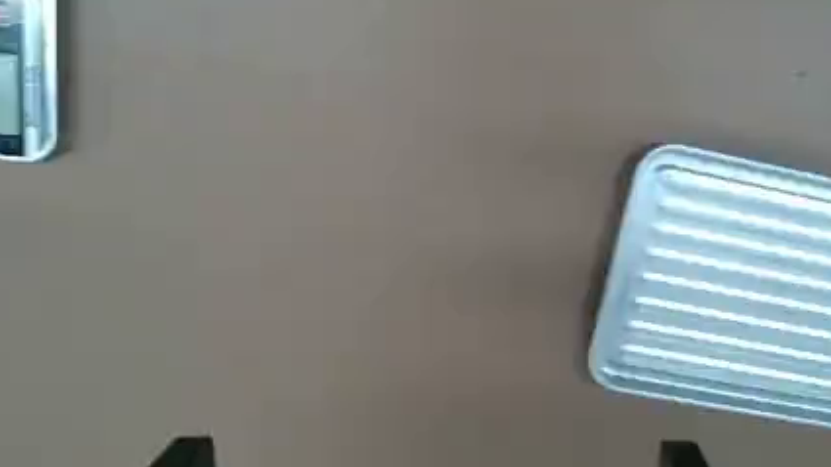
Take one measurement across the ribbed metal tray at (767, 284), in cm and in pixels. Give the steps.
Physical size ≈ 19.9 cm
Edge pixels: (740, 410), (794, 170)
Size in pixels = √((794 − 740)² + (410 − 170)²) = 246 px
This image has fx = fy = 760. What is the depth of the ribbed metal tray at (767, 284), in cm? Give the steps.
Depth = focal length × physical size / size in pixels = 760 × 19.9 / 246 = 61.5 cm
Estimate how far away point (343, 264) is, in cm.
57.3
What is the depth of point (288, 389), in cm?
58.8
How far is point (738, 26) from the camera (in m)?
0.565
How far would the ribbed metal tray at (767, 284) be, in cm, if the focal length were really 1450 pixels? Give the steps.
Depth = focal length × physical size / size in pixels = 1450 × 19.9 / 246 = 117.3 cm
